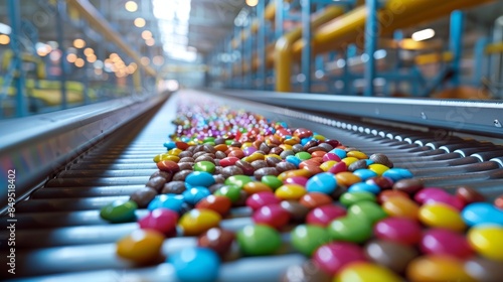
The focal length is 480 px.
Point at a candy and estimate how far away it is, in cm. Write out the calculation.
Pixel: (337, 256)
Edge pixels: (314, 260), (362, 252)
Apparent size = sqrt((362 - 314)**2 + (260 - 252)**2) = 49 px
Real size ~ 1.3 cm
Distance = focal length * real size / apparent size = 480 * 1.3 / 49 = 12.7 cm
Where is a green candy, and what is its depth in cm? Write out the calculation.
Pixel: (259, 240)
Edge pixels: (237, 240), (281, 241)
Apparent size = sqrt((281 - 237)**2 + (241 - 240)**2) = 44 px
Real size ~ 1.3 cm
Distance = focal length * real size / apparent size = 480 * 1.3 / 44 = 14.2 cm
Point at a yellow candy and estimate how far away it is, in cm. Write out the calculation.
Pixel: (140, 246)
Edge pixels: (116, 251), (163, 241)
Apparent size = sqrt((163 - 116)**2 + (251 - 241)**2) = 48 px
Real size ~ 1.4 cm
Distance = focal length * real size / apparent size = 480 * 1.4 / 48 = 14.0 cm
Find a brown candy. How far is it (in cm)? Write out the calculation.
Pixel: (390, 254)
Edge pixels: (364, 248), (412, 259)
Apparent size = sqrt((412 - 364)**2 + (259 - 248)**2) = 49 px
Real size ~ 1.4 cm
Distance = focal length * real size / apparent size = 480 * 1.4 / 49 = 13.7 cm
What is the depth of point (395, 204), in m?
0.160
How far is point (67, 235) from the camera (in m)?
0.166
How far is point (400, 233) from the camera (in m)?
0.140
